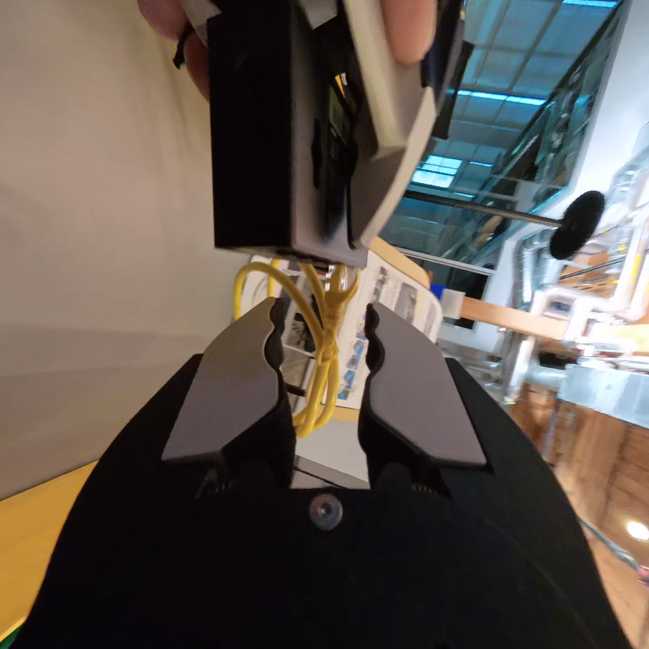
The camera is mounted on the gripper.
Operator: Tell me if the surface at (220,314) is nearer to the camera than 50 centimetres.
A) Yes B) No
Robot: A
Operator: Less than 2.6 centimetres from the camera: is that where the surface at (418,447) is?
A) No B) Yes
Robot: A
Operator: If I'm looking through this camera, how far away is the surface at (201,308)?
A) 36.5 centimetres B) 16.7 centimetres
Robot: A
